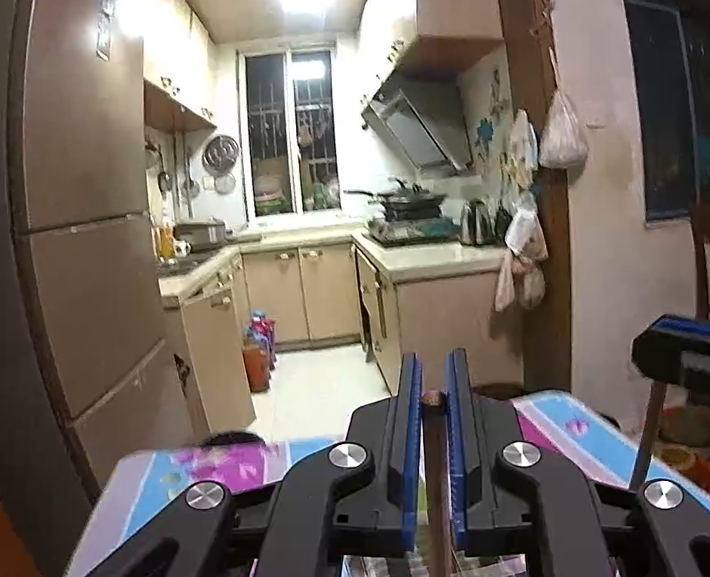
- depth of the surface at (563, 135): 1.3 m
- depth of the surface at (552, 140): 1.3 m
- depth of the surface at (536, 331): 1.7 m
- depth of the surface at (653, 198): 1.5 m
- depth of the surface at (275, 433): 2.2 m
